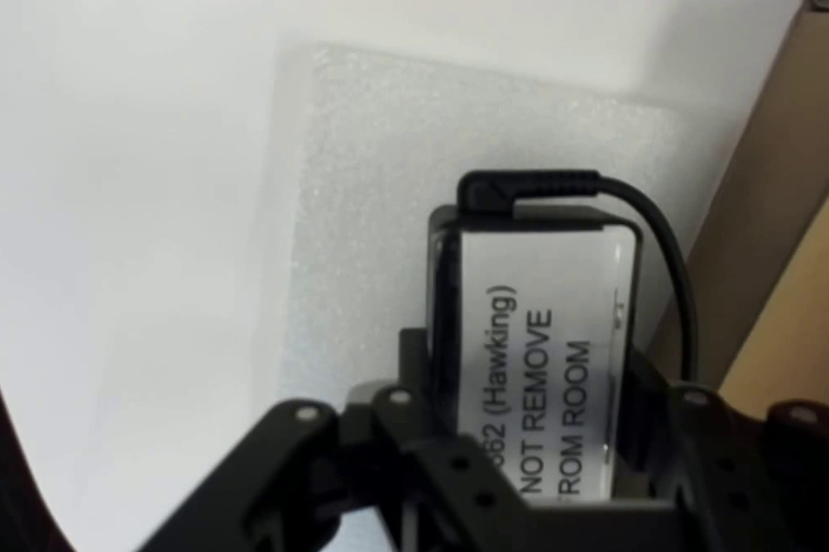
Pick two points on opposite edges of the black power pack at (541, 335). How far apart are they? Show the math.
Physical size ≈ 4.9 cm
Endpoints: (427, 333), (630, 338)
Apparent size = √((630 - 427)² + (338 - 333)²) = 203 px
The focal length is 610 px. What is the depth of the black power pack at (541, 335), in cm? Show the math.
Distance = focal length · physical size / apparent size = 610 · 4.9 / 203 = 14.7 cm
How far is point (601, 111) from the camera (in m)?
0.17
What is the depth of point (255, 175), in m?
0.18
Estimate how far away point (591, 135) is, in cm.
17.7
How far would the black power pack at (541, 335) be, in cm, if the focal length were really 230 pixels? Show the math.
Distance = focal length · physical size / apparent size = 230 · 4.9 / 203 = 5.6 cm
